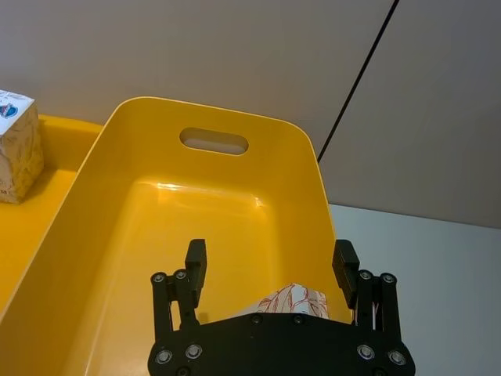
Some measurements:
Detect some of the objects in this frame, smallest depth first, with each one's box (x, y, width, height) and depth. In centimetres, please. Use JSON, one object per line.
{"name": "tissue box", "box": [0, 90, 44, 113], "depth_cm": 30.1}
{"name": "yellow plastic bin", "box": [0, 115, 103, 202], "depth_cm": 34.2}
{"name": "yellow plastic bin", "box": [0, 98, 350, 278], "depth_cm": 38.8}

